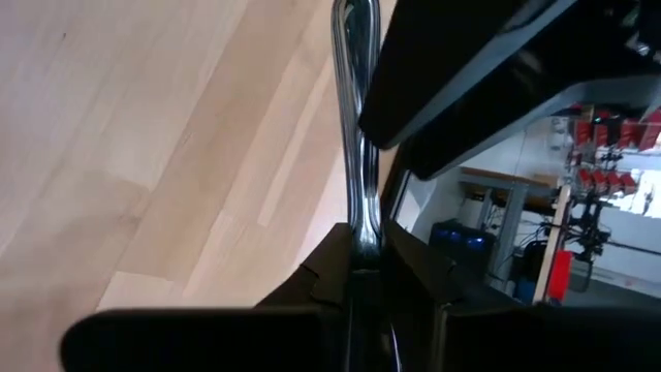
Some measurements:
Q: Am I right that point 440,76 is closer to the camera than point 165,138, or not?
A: yes
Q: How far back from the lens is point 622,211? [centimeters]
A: 301.9
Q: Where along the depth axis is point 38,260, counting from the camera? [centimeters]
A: 15.7
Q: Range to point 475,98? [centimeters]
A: 11.4
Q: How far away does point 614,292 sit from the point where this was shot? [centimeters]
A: 286.5
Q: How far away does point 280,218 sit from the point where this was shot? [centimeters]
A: 27.3
